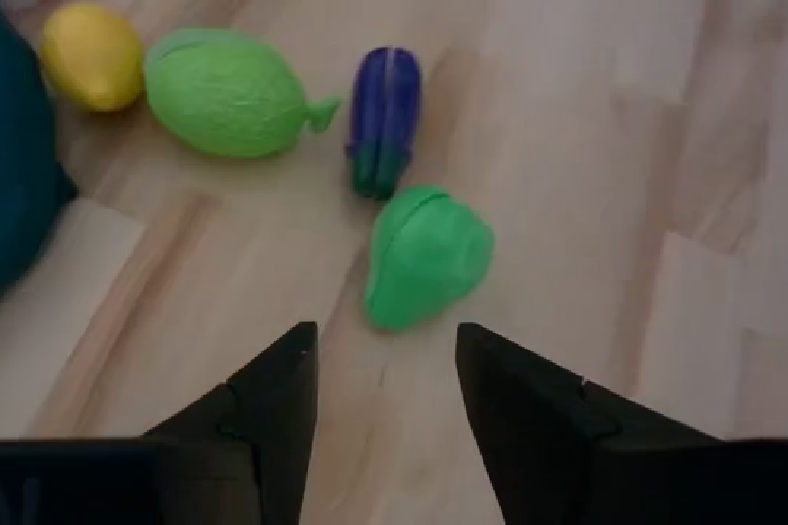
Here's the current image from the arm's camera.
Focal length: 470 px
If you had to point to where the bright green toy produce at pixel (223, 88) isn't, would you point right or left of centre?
Right.
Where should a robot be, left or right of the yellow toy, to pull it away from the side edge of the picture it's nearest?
Right.
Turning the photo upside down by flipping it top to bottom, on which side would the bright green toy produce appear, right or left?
Left.
